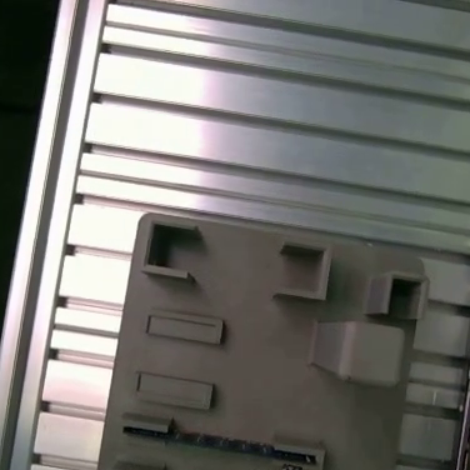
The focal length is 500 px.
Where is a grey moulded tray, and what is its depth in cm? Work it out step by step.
Pixel: (260, 361)
Edge pixels: (119, 348), (405, 392)
Apparent span = sqrt((405 - 119)^2 + (392 - 348)^2) = 289 px
True span ≈ 21.6 cm
Distance from the camera = focal length * true span / apparent span = 500 * 21.6 / 289 = 37.4 cm
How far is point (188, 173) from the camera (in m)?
0.38
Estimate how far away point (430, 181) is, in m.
0.38
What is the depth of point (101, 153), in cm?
38.0
